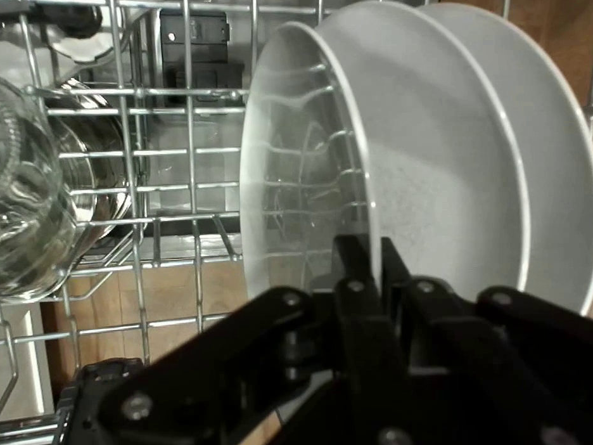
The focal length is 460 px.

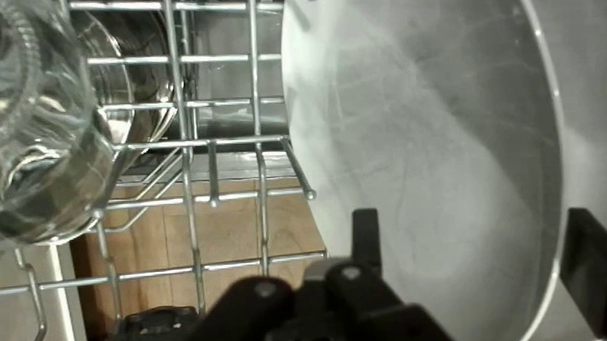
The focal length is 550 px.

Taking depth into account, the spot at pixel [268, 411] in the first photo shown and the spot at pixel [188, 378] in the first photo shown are 0.03 m apart.
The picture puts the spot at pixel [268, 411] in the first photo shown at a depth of 0.11 m.
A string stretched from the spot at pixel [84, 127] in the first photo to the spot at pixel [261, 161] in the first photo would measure 0.30 m.
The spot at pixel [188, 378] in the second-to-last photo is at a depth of 0.09 m.
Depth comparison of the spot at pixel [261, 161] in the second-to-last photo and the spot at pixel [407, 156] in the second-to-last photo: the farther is the spot at pixel [261, 161] in the second-to-last photo.
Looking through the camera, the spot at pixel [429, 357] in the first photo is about 0.11 m away.
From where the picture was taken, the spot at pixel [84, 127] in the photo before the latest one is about 0.49 m away.
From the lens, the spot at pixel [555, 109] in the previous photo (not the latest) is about 0.18 m away.
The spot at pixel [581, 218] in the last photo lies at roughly 0.15 m from the camera.
